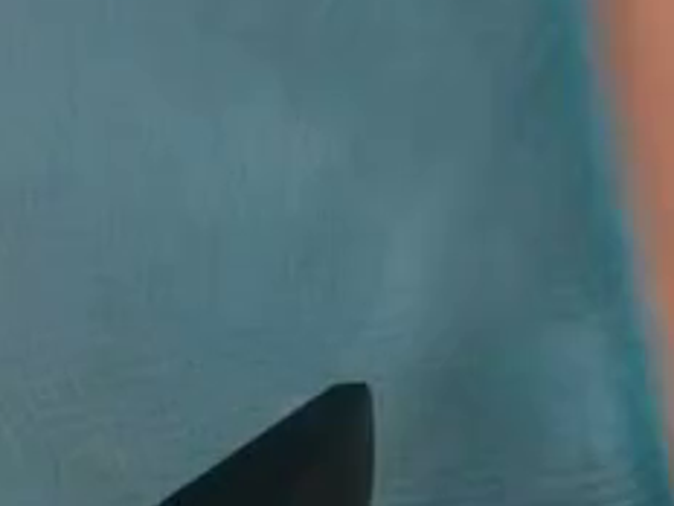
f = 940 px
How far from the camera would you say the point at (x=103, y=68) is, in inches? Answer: 4.8 in.
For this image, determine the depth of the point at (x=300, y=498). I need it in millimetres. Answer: 76 mm.
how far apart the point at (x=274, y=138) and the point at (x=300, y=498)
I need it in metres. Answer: 0.057 m.
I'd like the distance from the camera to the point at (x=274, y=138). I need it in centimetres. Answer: 12.2 cm.
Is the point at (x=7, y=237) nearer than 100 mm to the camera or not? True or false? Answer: False.
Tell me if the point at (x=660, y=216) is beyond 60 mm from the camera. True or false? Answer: True.
